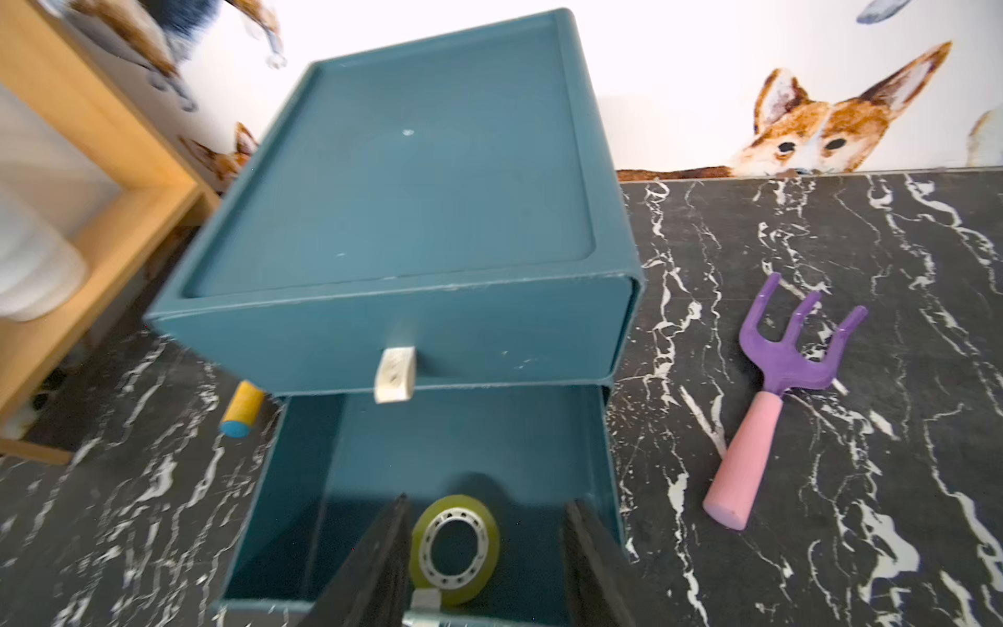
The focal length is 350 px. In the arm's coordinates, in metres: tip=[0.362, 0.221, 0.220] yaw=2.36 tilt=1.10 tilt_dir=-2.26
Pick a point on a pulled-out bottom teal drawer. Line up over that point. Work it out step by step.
Pulled-out bottom teal drawer: at (303, 488)
Spot straight below the gripper: (538, 564)
Offset right in the picture ≈ -0.142 m
Offset up in the picture ≈ 0.034 m
Picture right, in the arm's axes = (cos(yaw), sin(yaw)) = (cos(2.36), sin(2.36)) = (-0.710, 0.704)
Picture up, in the arm's axes = (-sin(yaw), cos(yaw)) = (-0.704, -0.710)
Move = offset right × picture right + offset up × picture up = -0.142 × (-0.710, 0.704) + 0.034 × (-0.704, -0.710) = (0.077, -0.124) m
Target = tip + move = (0.362, 0.221) + (0.077, -0.124) = (0.439, 0.097) m
Distance to move = √(0.077² + (-0.124)²) = 0.146 m
Lined up before moving (within 0.02 m)? 0.146 ≥ 0.02, so no
